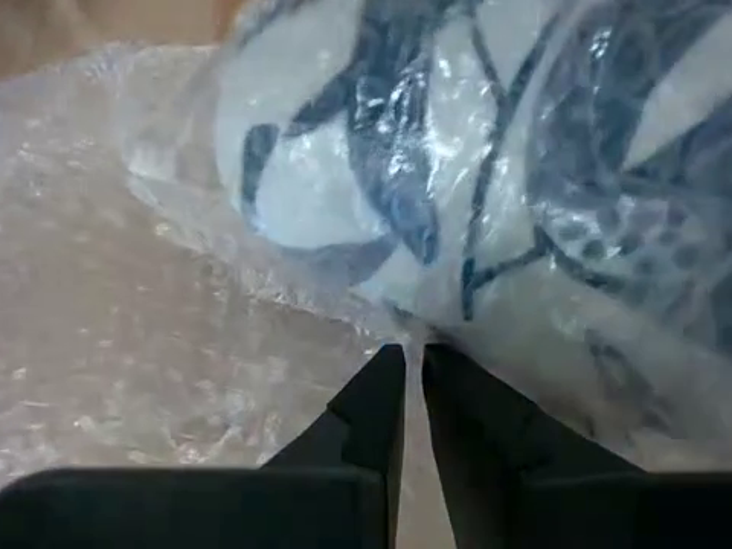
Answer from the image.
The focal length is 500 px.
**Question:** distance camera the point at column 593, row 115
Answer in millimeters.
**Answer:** The depth is 90 millimeters.

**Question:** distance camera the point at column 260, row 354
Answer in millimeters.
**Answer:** The depth is 156 millimeters.

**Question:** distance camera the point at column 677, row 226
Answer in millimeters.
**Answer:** The depth is 89 millimeters.

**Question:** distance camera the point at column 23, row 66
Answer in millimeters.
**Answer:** The depth is 233 millimeters.

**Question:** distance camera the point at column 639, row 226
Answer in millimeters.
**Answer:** The depth is 90 millimeters.

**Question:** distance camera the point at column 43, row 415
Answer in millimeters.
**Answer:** The depth is 154 millimeters.

